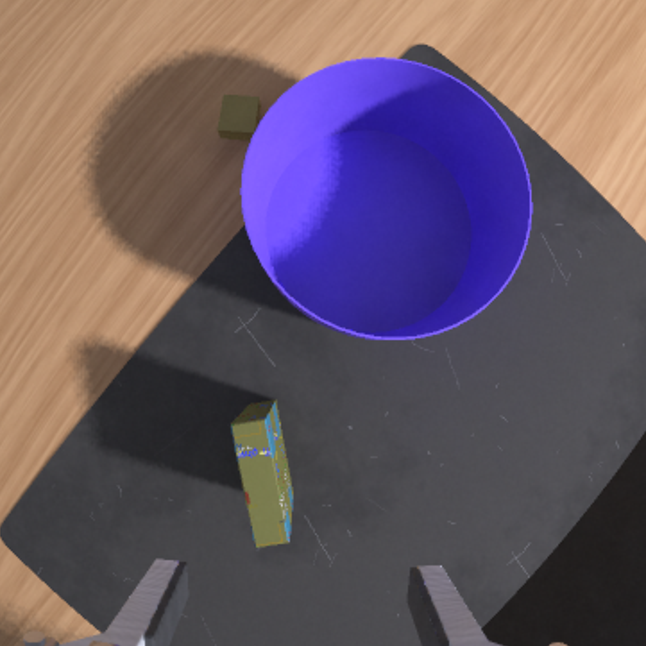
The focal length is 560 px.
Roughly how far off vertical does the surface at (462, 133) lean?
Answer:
2°
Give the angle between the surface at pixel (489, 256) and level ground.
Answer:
87°
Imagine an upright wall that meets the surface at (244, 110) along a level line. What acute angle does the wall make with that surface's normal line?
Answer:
0°
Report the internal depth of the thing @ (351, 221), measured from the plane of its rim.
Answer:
10.2 cm
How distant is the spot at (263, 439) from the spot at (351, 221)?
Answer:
18.2 cm
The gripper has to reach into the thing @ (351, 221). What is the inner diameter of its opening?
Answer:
16.3 cm
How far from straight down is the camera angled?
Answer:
3°
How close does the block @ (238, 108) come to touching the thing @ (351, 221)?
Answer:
3.1 cm
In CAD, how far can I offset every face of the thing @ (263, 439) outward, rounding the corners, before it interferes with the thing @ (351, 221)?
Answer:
5.9 cm
